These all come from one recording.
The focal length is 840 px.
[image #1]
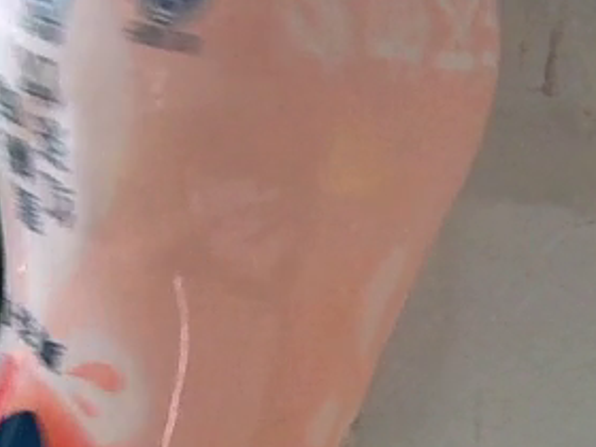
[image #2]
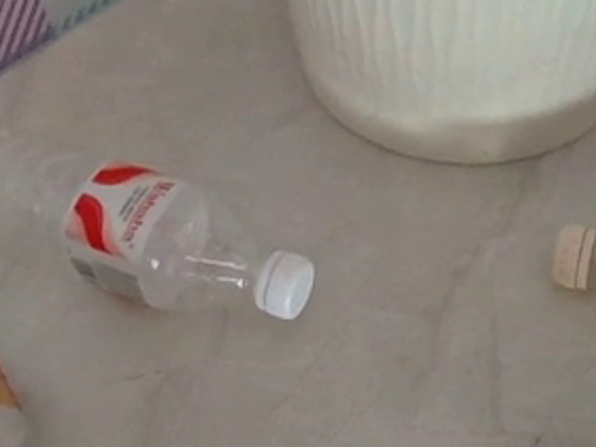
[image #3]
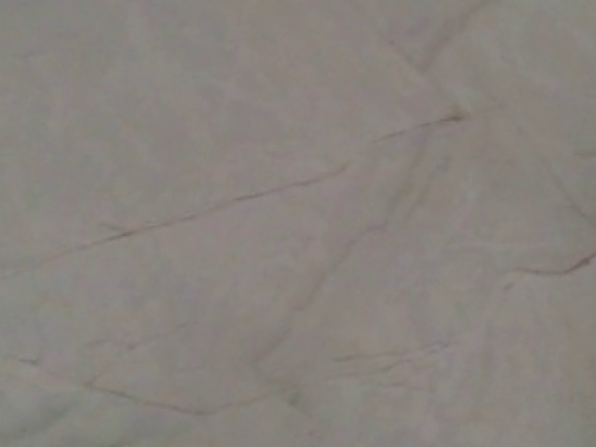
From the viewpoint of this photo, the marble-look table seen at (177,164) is 22 cm away.
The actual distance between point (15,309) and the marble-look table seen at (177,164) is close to 6 cm.
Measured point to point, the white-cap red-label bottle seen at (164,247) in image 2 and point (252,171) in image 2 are 11 cm apart.
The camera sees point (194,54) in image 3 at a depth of 23 cm.
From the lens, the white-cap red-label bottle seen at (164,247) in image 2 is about 41 cm away.
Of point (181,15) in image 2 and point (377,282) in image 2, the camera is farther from point (181,15) in image 2.
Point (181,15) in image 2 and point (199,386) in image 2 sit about 29 cm from each other.
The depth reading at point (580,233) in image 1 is 14 cm.
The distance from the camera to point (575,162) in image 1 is 14 cm.
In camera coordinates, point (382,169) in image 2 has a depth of 50 cm.
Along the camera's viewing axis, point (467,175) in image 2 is 49 cm out.
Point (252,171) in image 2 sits 51 cm from the camera.
